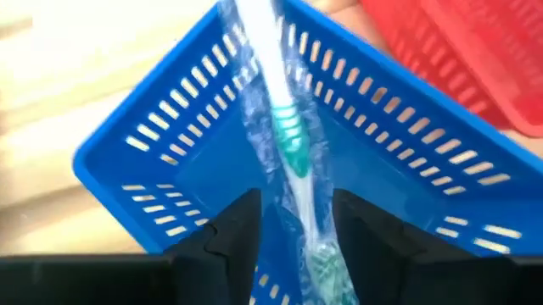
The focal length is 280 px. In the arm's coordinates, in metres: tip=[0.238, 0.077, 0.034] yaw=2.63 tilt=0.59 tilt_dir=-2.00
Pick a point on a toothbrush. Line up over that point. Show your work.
Toothbrush: at (283, 145)
Where the gripper would land: (299, 203)
Gap right in the image ≈ -0.006 m
Gap up in the image ≈ 0.021 m
Image right, in the arm's axes = (cos(yaw), sin(yaw)) = (cos(2.63), sin(2.63)) = (-0.872, 0.490)
Image up, in the arm's axes = (-sin(yaw), cos(yaw)) = (-0.490, -0.872)
Move = gap right × image right + gap up × image up = -0.006 × (-0.872, 0.490) + 0.021 × (-0.490, -0.872) = (-0.005, -0.021) m
Target = tip + move = (0.238, 0.077) + (-0.005, -0.021) = (0.233, 0.056) m
Distance to move = √((-0.005)² + (-0.021)²) = 0.022 m
Lined up already (within 0.02 m)? 0.022 ≥ 0.02, so no
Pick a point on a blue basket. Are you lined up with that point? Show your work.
Blue basket: at (161, 169)
Where the gripper would land: (299, 203)
Gap right in the image ≈ -0.071 m
Gap up in the image ≈ 0.020 m
Image right, in the arm's axes = (cos(yaw), sin(yaw)) = (cos(2.63), sin(2.63)) = (-0.872, 0.490)
Image up, in the arm's axes = (-sin(yaw), cos(yaw)) = (-0.490, -0.872)
Move = gap right × image right + gap up × image up = -0.071 × (-0.872, 0.490) + 0.020 × (-0.490, -0.872) = (0.052, -0.052) m
Target = tip + move = (0.238, 0.077) + (0.052, -0.052) = (0.290, 0.025) m
Distance to move = √(0.052² + (-0.052)²) = 0.074 m
Lined up (within 0.02 m)? 0.074 ≥ 0.02, so no
